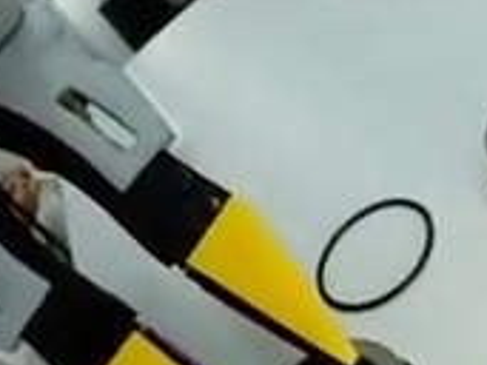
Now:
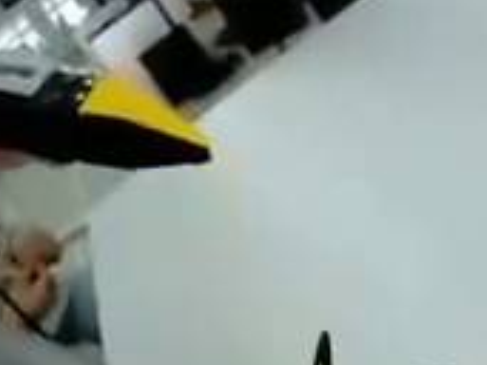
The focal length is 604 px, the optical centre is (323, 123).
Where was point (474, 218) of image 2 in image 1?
[414, 65]
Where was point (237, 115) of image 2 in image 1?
[188, 29]
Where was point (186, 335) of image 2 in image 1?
hidden
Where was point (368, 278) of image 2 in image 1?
[316, 131]
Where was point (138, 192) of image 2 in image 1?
hidden
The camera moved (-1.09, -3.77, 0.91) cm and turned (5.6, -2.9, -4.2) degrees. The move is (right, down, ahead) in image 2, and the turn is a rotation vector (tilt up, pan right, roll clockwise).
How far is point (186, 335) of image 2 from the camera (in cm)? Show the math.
Same point in image 1: hidden, so can't triangulate
Estimated depth ≈ 29.6 cm
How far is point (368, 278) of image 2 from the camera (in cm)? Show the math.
Same point in image 1: (316, 131)
Lens distortion: small
Without the rotation = (316, 131) rotated by (-5.6, 2.9, 4.2) degrees = (344, 191)
Disparity in y = 191 − 278 = -87 px
Pixels from centre = 191 − 123 = 68 px
Depth = (focal length × move down − pixels from centre × move ahead) ÷ disparity = (604 × (-3.77) − 68 × 0.91) ÷ (-87) = (-2277.08 − 61.88) ÷ (-87) = -2338.96 ÷ (-87) = 26.9 cm
